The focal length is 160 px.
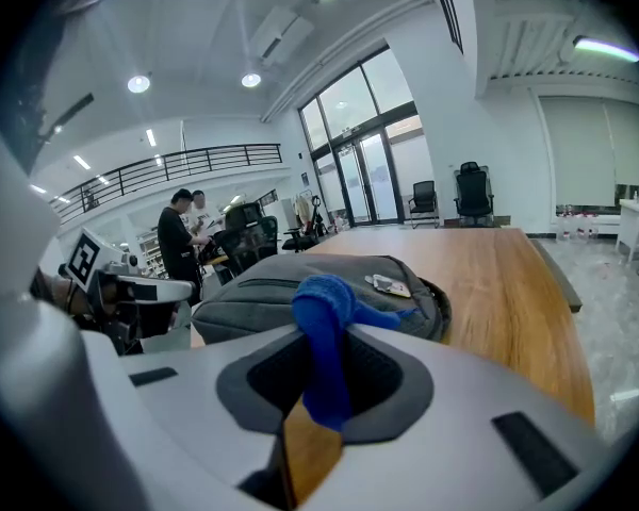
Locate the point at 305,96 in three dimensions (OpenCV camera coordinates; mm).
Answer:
(-508, -5070, 3771)

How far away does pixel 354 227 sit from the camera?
4.853 metres

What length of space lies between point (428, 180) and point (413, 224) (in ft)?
3.490

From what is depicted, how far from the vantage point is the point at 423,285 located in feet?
0.869

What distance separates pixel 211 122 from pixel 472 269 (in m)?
6.838

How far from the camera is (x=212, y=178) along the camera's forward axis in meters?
3.945

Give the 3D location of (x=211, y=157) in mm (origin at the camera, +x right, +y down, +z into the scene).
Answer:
(-3435, -3031, 3994)

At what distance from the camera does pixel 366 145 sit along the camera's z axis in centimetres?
352.6

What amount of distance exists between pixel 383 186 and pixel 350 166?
1.157m

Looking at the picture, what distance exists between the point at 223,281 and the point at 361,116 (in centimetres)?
466.0

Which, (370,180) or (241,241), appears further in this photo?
(370,180)

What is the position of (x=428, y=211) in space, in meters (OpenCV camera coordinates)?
(2.189, -0.864, 2.763)

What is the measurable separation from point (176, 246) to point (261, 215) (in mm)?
1123

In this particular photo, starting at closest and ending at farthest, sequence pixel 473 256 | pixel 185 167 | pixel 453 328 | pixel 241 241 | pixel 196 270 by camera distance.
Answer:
pixel 453 328
pixel 473 256
pixel 241 241
pixel 196 270
pixel 185 167

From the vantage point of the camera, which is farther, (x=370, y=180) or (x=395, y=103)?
(x=370, y=180)

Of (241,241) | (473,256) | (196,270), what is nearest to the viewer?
(473,256)

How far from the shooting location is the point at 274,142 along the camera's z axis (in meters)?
5.232

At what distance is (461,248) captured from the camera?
1.423ft

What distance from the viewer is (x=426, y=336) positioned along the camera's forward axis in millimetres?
165

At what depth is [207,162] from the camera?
12.948 ft

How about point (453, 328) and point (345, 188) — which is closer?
point (453, 328)

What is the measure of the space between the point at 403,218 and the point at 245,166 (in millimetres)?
4988

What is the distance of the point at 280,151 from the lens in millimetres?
5451
